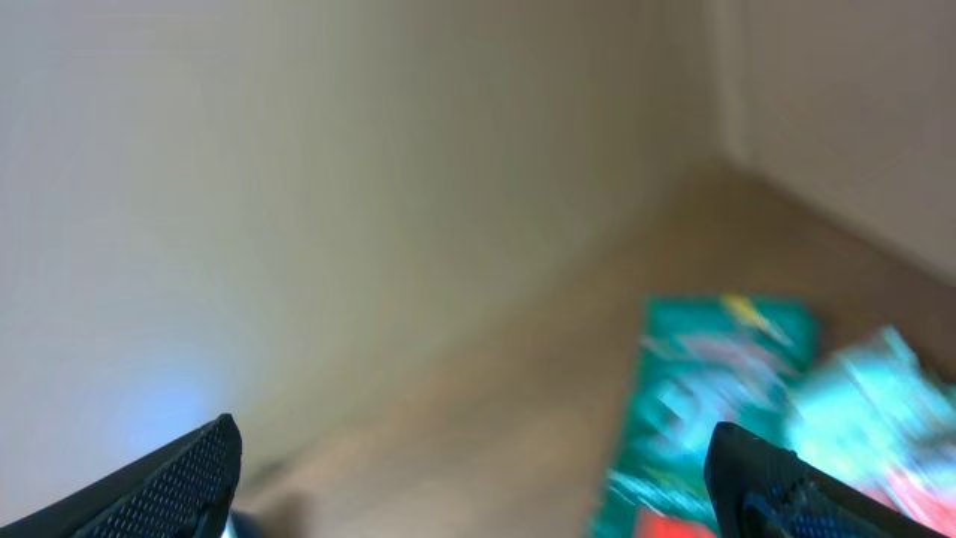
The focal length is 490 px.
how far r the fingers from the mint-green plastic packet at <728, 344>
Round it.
I'd put it at 0.39 metres.
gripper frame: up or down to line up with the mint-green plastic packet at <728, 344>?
Go down.
